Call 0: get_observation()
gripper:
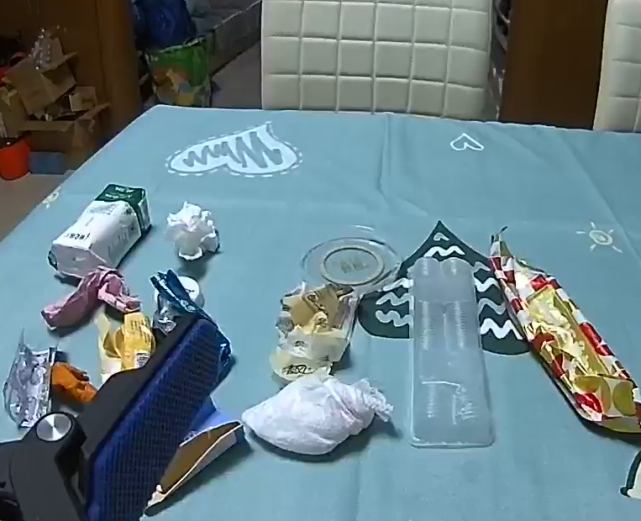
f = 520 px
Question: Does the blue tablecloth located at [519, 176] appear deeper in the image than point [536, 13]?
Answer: no

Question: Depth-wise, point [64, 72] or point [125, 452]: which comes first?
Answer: point [125, 452]

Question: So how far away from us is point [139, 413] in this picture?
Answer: 8.7 cm

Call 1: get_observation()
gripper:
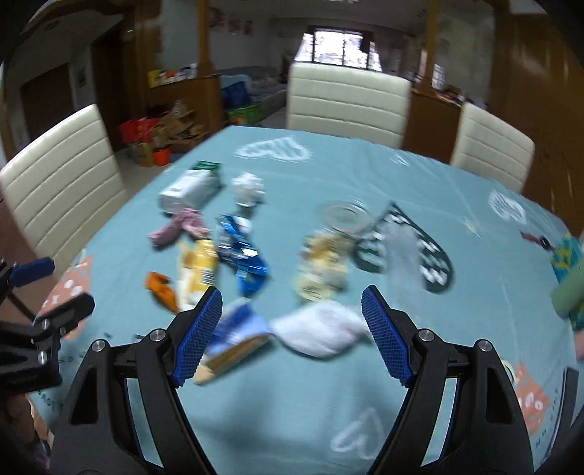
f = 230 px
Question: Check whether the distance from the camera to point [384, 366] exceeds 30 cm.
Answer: no

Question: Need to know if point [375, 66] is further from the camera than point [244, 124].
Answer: yes

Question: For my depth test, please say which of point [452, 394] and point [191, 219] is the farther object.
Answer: point [191, 219]

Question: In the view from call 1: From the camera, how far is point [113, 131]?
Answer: 227.8 cm

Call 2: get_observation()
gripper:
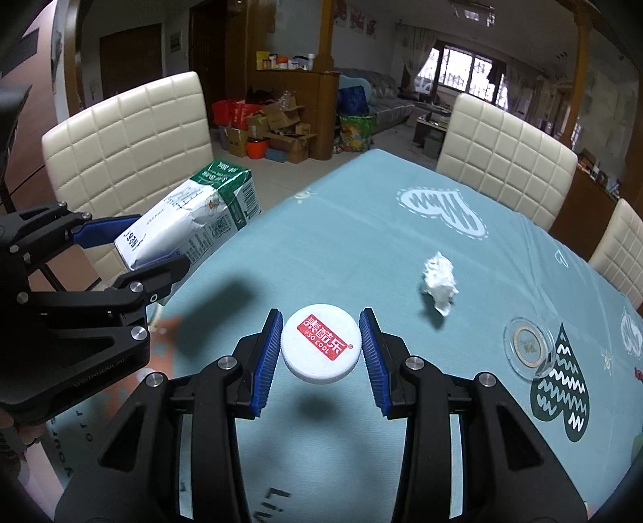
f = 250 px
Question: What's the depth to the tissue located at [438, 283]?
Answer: 21.5 cm

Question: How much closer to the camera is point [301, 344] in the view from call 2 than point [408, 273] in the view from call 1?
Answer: 10.8 cm

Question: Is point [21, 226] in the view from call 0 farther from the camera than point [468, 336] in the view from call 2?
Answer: yes

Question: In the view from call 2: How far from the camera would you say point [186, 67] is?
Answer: 226.7 cm

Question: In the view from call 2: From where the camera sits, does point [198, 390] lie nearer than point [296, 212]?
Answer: yes

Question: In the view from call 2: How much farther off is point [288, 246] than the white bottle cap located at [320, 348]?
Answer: 17.6 cm

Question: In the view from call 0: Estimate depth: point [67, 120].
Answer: 217.8 cm

